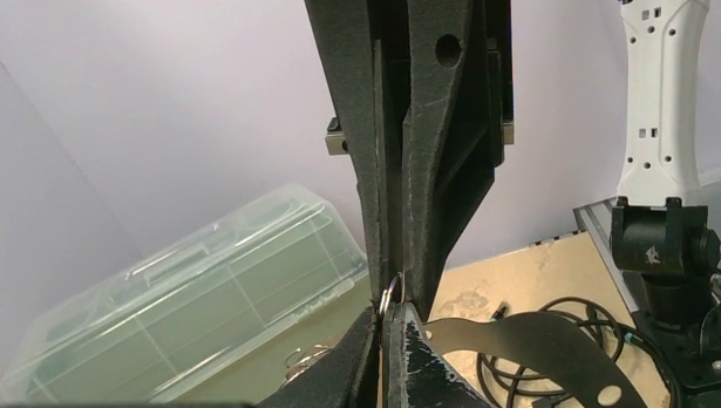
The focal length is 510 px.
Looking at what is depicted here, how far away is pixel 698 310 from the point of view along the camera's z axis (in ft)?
1.467

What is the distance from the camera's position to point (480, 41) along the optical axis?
0.166 meters

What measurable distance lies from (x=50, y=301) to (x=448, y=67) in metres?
0.783

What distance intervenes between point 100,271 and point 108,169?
16.7cm

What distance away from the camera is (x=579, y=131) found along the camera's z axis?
0.718 meters

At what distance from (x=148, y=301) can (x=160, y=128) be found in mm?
338

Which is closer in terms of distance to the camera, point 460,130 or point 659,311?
point 460,130

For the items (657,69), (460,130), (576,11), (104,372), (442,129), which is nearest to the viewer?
(442,129)

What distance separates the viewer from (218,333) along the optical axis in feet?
2.001

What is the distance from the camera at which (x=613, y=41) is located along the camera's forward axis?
2.161 ft

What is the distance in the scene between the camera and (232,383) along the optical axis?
2.025 ft

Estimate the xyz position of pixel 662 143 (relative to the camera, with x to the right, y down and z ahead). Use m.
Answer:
(0.266, -0.054, 0.416)

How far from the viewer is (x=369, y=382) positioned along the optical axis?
96 mm

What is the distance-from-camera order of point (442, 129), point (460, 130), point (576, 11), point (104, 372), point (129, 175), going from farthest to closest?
1. point (129, 175)
2. point (576, 11)
3. point (104, 372)
4. point (460, 130)
5. point (442, 129)

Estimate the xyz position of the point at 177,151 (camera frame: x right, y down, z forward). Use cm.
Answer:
(-28.7, -8.2, 84.2)

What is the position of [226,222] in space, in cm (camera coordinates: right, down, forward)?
(-18.7, 2.7, 74.0)

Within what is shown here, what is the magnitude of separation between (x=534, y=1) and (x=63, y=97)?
71.3 cm

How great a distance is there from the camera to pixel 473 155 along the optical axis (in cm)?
19.3

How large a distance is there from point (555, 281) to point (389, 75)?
0.569 metres

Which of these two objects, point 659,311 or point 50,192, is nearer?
point 659,311

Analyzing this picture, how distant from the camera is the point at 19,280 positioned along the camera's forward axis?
0.729 m

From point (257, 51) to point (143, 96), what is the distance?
19.9 centimetres

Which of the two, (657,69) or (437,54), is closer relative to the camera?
(437,54)
